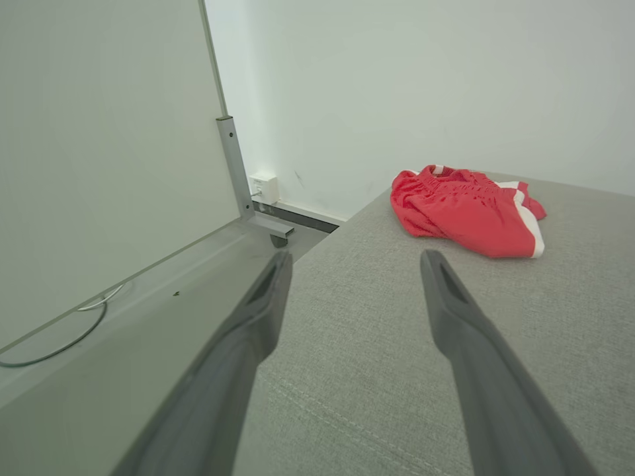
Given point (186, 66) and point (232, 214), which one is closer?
point (186, 66)

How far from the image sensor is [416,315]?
0.274 meters

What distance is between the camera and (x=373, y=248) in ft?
1.226

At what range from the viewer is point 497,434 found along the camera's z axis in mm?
57

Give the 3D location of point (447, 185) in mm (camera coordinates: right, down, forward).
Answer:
(171, -69, 409)

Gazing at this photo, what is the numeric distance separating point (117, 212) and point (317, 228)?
56.0cm

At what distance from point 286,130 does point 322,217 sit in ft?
0.953

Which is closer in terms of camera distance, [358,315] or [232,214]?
[358,315]

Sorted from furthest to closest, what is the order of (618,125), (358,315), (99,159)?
1. (99,159)
2. (618,125)
3. (358,315)

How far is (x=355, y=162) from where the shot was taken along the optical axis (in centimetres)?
90.4

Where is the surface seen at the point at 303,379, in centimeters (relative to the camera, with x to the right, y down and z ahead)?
(-1.0, 10.7, 24.2)

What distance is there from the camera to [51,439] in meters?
0.619

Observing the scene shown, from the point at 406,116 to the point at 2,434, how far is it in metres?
1.055

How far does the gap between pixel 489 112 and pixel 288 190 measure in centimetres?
67.0

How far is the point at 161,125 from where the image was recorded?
823 millimetres

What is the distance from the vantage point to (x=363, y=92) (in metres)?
0.803

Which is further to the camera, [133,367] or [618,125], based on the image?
[133,367]

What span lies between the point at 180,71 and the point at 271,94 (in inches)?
10.19

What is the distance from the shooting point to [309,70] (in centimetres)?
87.4

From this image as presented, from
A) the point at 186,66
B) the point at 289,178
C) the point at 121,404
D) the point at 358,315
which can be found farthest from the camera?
the point at 289,178

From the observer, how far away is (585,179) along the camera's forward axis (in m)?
0.574

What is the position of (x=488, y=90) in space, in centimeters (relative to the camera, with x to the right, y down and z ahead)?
(34.7, -30.0, 62.7)

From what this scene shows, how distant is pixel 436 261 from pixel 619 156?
690 mm
